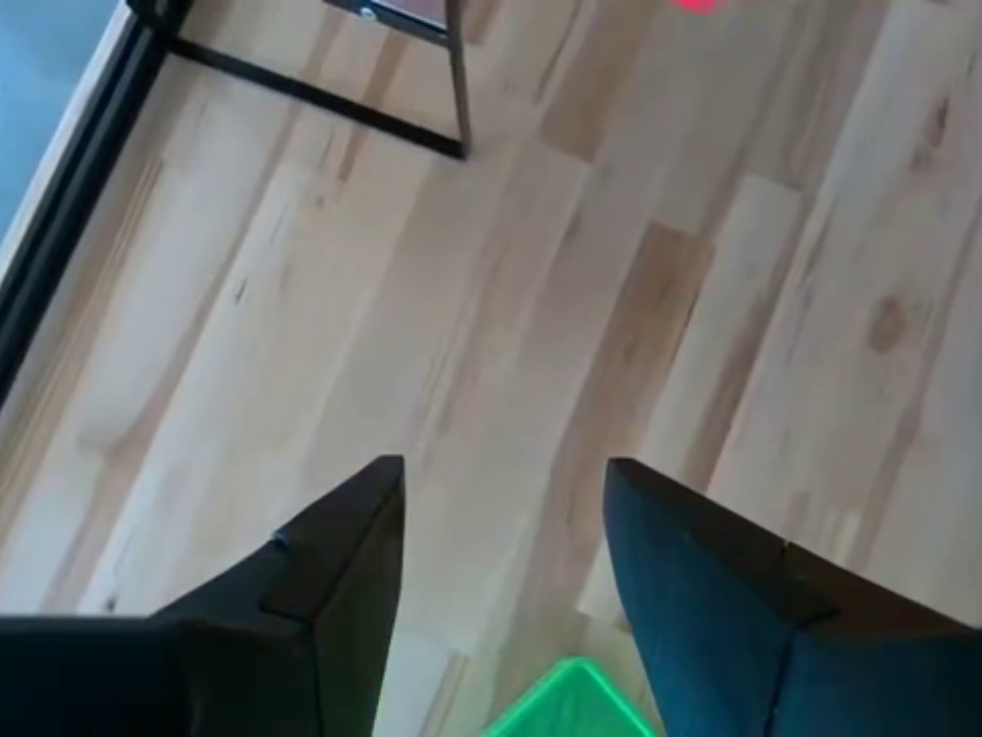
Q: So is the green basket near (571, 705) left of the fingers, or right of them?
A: right
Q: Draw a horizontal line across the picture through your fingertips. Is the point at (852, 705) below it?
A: yes
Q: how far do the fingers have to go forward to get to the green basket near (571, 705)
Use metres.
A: 0.192
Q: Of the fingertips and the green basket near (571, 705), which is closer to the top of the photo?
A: the fingertips
